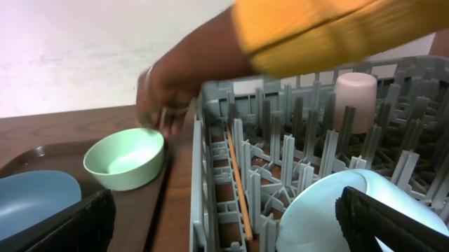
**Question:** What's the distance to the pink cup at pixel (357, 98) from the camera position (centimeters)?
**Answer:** 34.6 centimeters.

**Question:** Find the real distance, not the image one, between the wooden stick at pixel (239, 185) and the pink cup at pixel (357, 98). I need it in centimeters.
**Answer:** 22.4 centimeters.

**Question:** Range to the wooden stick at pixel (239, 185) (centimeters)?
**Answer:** 31.1 centimeters.

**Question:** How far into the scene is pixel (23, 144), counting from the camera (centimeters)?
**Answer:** 51.8 centimeters.

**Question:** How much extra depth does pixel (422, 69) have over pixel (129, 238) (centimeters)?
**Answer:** 17.4 centimeters.

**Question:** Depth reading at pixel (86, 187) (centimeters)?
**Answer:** 36.7 centimeters.

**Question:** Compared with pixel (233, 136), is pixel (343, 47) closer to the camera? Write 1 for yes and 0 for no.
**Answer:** 1

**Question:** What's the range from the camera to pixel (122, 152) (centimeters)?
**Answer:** 40.4 centimeters.

